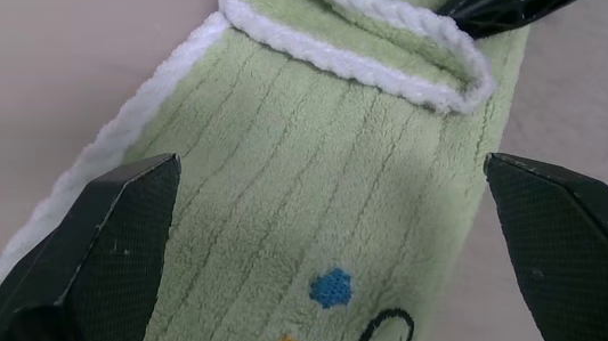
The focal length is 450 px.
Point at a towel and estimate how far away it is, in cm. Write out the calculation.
Position in the image: (330, 113)
Edge pixels: (153, 76), (437, 295)
Span in pixels = √((437 − 153)² + (295 − 76)²) = 359 px
Real span ≈ 10.9 cm
Distance from the camera = focal length × real span / span in pixels = 450 × 10.9 / 359 = 13.7 cm
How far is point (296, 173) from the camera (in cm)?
13.4
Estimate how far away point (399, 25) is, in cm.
15.5
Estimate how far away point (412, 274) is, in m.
0.12
